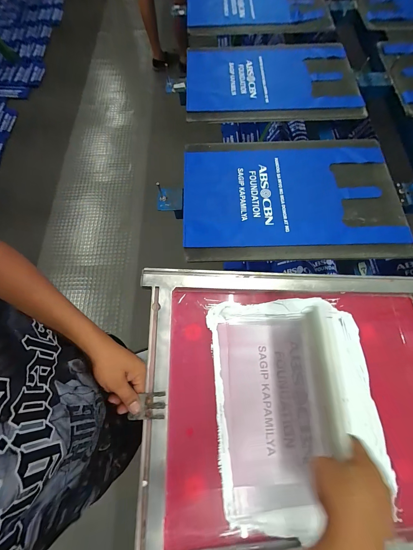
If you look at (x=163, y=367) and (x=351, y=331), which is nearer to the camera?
(x=163, y=367)

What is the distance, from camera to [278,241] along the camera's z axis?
1.974 feet

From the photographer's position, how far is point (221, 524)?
36.2cm

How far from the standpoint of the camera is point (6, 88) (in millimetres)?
1772

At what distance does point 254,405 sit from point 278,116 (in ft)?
2.828

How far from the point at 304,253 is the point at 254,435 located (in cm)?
42.1

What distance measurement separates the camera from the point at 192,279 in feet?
1.511

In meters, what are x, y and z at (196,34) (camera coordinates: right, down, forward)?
(-0.046, -1.060, 0.990)

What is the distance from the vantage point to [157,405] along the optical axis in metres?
0.380

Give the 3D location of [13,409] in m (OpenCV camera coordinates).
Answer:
(-0.186, 0.129, 0.221)

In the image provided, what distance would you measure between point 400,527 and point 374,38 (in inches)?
65.35

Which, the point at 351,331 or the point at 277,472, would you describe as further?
the point at 351,331

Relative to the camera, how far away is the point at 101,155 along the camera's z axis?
1779mm

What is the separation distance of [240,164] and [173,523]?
2.675 feet

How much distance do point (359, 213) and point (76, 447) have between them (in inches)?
30.52

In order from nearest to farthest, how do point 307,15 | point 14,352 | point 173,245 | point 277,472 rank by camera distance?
point 14,352 → point 277,472 → point 307,15 → point 173,245

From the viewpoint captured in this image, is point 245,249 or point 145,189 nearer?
point 245,249

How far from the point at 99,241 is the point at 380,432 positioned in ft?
5.262

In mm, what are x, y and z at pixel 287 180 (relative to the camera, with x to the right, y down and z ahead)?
(237, -276, 664)

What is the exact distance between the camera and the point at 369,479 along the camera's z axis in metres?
0.257

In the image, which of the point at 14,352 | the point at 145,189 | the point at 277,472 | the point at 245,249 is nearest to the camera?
the point at 14,352

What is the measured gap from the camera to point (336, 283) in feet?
1.637

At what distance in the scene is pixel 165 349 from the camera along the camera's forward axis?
41.2 cm
